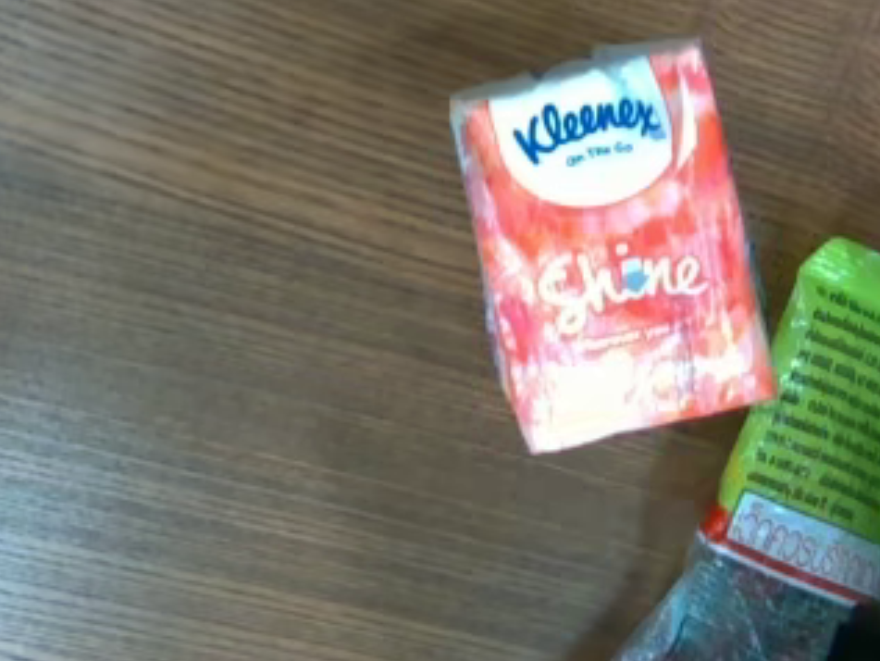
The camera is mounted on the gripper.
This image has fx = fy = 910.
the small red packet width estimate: 5 cm
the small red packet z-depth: 18 cm
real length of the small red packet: 7 cm
